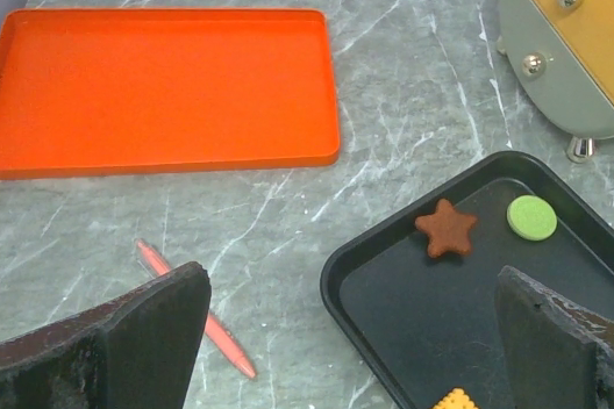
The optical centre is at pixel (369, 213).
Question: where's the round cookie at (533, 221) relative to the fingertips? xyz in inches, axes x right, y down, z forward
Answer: 5.9, -0.4, 11.6

